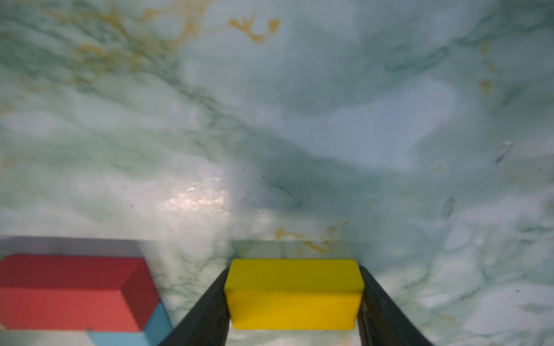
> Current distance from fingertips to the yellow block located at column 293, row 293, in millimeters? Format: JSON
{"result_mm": 17}
